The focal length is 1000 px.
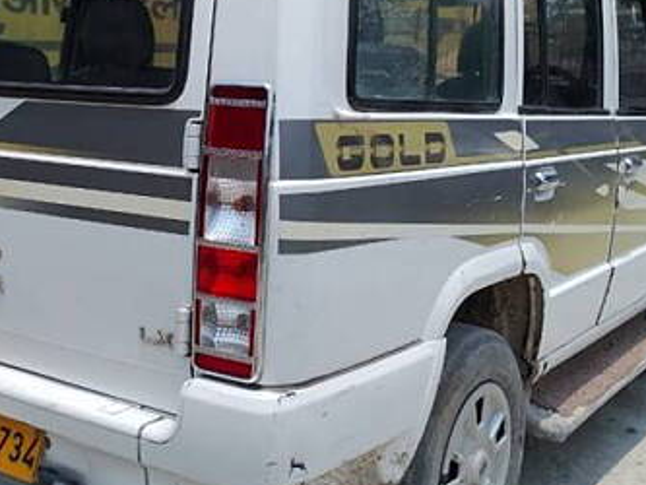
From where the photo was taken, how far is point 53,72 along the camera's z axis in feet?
8.29

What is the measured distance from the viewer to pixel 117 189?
2.35 m

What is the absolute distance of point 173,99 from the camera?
2.28 metres

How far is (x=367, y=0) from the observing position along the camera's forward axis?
2475 millimetres

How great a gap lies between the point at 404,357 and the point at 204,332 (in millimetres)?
581

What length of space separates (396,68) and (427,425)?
0.99m

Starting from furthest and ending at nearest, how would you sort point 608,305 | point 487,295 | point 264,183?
1. point 608,305
2. point 487,295
3. point 264,183

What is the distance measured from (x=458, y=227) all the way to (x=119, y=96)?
40.7 inches

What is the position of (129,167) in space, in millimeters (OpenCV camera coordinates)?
(-461, -177, 2332)

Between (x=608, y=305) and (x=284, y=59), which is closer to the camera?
(x=284, y=59)

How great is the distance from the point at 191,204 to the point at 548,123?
161 centimetres

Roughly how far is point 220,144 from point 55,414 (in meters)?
0.81

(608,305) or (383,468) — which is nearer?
(383,468)

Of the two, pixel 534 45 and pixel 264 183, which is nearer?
pixel 264 183

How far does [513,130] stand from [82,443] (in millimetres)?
1626

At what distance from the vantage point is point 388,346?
2566mm

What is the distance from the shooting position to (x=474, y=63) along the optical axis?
3.02 meters

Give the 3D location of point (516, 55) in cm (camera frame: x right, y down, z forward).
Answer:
(62, -60, 323)

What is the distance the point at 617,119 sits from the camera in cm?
413

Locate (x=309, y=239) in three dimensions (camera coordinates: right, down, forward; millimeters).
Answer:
(-32, -7, 2256)

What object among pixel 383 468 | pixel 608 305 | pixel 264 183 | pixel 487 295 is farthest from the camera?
pixel 608 305

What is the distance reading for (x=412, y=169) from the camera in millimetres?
2621

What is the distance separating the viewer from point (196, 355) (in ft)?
7.54
